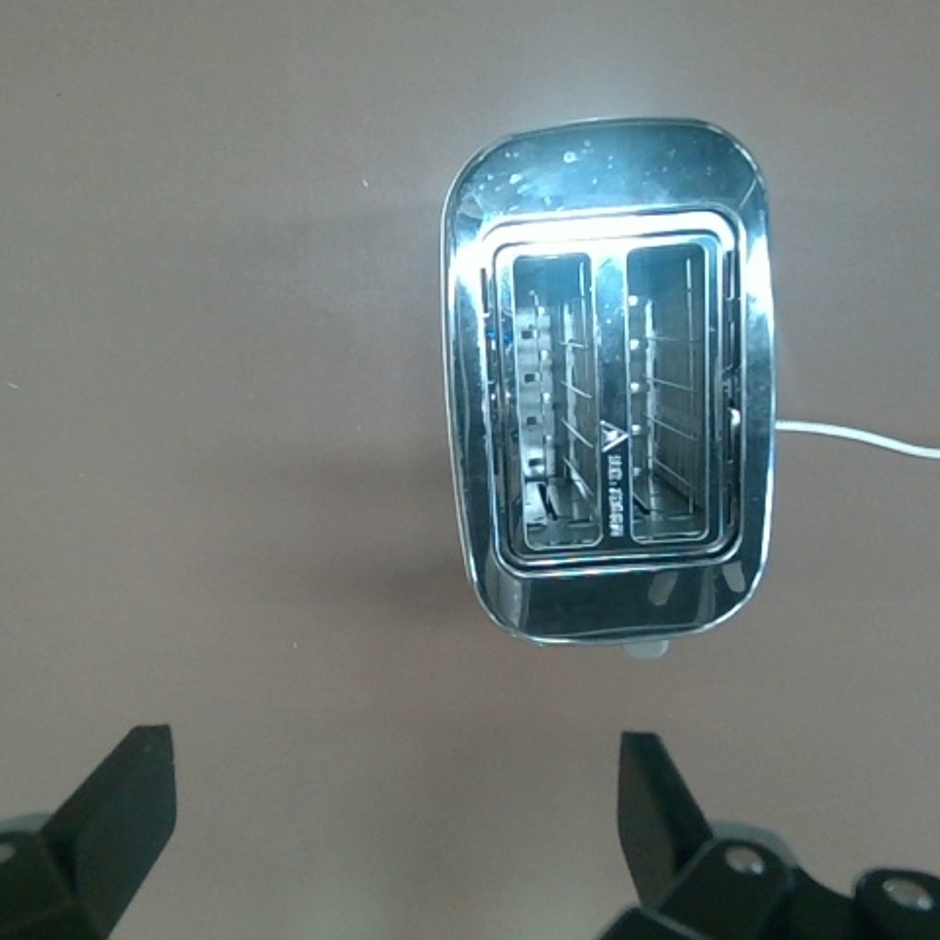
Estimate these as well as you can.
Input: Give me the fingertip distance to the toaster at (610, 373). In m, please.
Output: 0.241 m
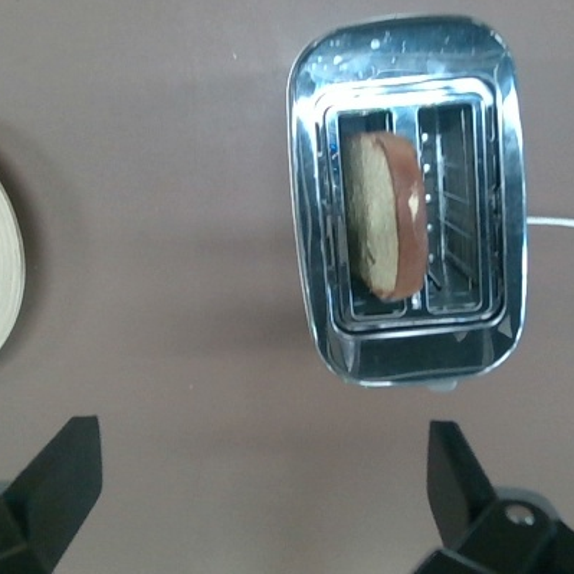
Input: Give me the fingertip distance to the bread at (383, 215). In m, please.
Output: 0.194 m
